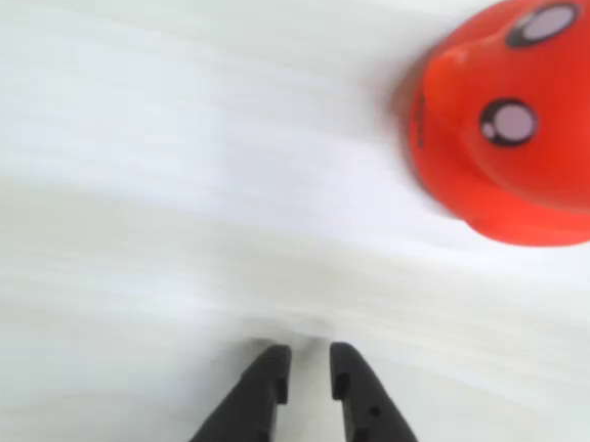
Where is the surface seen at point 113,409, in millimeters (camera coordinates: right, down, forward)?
(-53, 56, 97)

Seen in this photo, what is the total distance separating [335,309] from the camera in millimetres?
104

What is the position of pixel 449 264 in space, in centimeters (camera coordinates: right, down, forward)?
(4.4, 1.3, 10.6)

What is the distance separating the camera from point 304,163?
0.10 m

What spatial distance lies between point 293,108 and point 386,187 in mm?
34

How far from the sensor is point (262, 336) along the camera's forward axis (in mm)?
102

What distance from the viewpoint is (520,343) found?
0.11m

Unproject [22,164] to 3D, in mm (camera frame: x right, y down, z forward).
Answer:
(-75, -16, 94)

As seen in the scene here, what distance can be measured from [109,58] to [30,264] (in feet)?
0.20

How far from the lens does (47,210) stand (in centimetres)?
9.5

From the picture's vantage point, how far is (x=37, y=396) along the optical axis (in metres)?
0.10

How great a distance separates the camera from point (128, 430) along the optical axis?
0.10 meters

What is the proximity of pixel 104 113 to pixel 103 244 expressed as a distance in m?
0.04

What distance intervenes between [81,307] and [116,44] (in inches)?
2.83

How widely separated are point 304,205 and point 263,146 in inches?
0.78

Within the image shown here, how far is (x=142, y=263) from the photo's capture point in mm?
98

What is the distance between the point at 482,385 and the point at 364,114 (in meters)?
0.09

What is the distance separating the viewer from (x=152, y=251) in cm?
9.8
